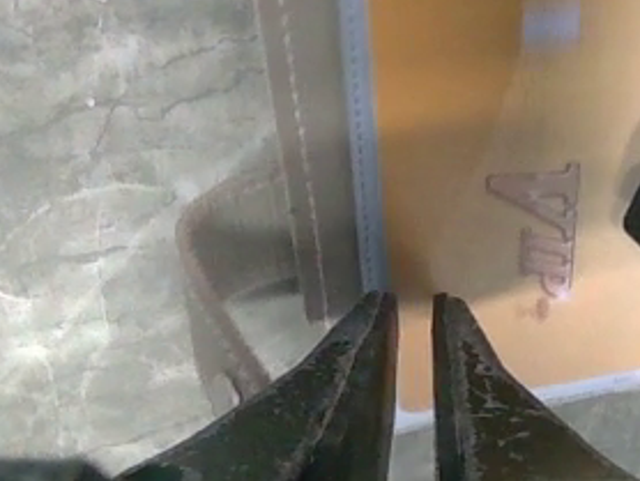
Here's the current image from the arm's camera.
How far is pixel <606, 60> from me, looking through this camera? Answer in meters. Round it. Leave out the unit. 0.13
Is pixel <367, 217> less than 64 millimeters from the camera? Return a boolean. False
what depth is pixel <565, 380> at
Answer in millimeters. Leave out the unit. 167
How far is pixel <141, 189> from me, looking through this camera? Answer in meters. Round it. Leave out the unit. 0.14
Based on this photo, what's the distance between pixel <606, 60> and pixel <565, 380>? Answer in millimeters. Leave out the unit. 66
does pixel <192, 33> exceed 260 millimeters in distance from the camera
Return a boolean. False
